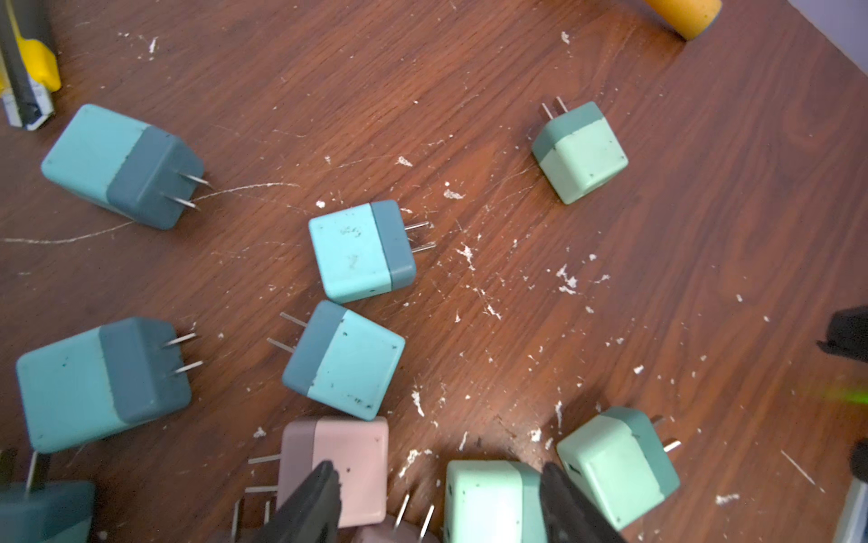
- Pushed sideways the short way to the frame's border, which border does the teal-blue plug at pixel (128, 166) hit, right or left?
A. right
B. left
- B
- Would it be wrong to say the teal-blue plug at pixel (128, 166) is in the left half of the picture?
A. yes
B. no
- B
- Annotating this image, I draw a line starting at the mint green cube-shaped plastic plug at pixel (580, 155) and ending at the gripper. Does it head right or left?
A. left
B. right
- A
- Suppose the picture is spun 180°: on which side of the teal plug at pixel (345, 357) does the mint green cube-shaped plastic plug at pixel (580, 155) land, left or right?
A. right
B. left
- B
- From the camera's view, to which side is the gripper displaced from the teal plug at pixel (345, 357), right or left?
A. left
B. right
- B
